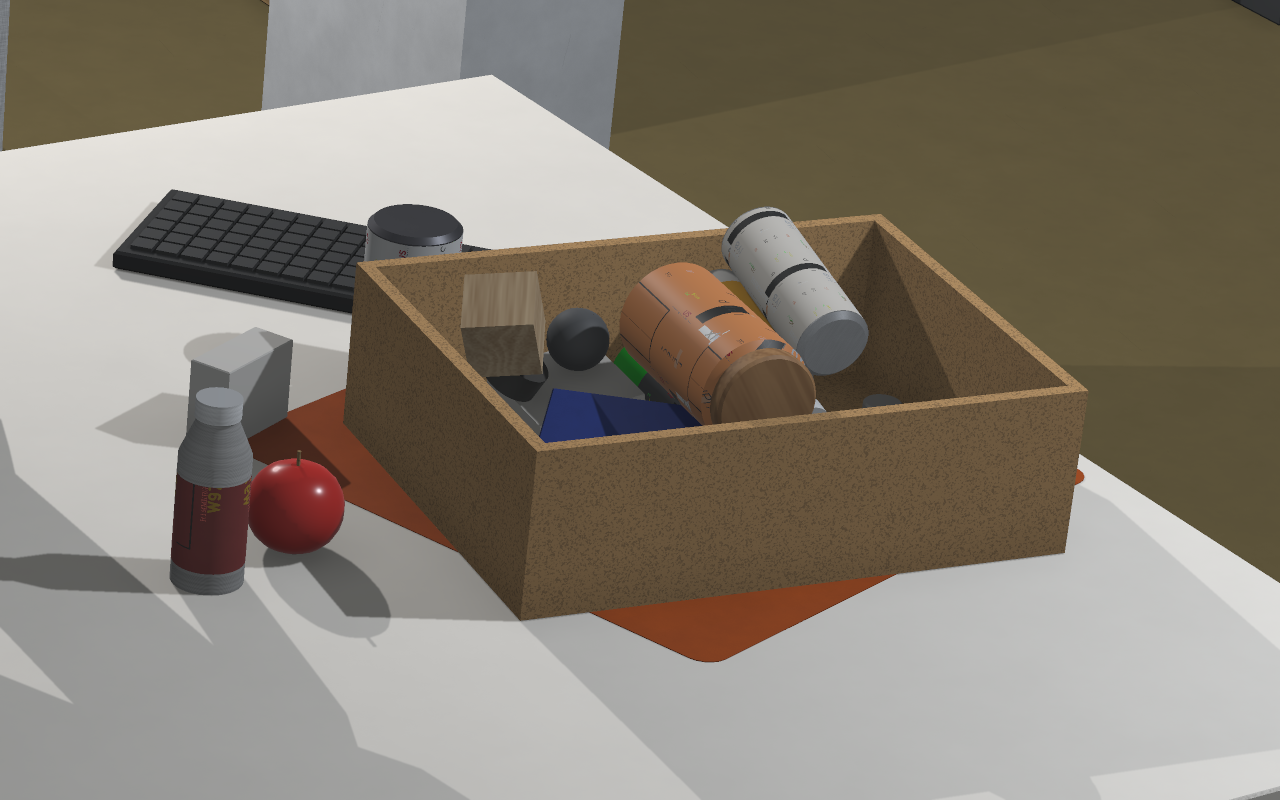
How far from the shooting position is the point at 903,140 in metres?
6.089

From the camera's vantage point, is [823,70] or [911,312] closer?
[911,312]

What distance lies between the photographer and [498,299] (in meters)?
3.536

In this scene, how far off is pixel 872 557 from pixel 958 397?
0.203m

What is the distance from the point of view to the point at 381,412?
3.590 meters

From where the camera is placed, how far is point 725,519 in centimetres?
344.9

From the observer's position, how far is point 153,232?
12.717ft

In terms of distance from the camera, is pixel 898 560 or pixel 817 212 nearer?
pixel 898 560

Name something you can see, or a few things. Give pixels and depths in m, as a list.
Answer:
- ball [577,339]: 3.591 m
- box [249,374]: 3.593 m

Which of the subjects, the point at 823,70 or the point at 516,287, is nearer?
the point at 516,287

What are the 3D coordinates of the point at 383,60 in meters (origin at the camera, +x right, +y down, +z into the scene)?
(-0.239, -0.316, 4.987)

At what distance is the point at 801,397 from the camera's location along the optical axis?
3.475m

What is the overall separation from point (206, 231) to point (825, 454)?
629 millimetres

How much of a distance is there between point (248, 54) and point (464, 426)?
8.923ft

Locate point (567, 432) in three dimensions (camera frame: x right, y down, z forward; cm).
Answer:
(-4.7, 2.1, 350.6)

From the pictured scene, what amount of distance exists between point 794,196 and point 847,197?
6.0 centimetres

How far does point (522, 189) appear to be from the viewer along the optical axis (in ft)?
13.334

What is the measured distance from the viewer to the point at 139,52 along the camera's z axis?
6.104 m
